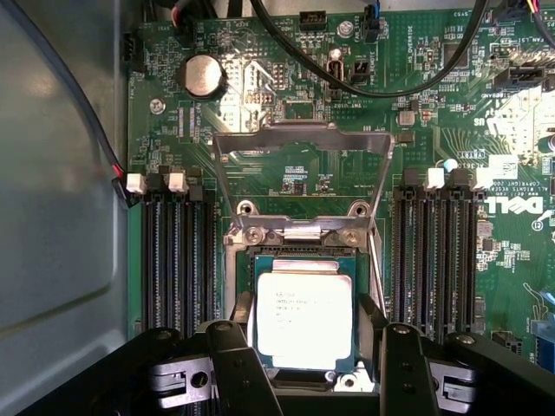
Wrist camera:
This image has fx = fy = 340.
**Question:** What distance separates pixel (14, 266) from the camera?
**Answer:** 11.2 cm

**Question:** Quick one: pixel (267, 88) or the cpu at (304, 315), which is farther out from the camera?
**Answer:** pixel (267, 88)

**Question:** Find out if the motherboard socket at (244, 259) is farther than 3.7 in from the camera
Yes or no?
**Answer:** yes

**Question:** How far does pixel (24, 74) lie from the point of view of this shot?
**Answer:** 11.5 cm

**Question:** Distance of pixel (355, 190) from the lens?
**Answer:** 16.6 cm

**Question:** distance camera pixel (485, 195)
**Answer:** 16.0 cm

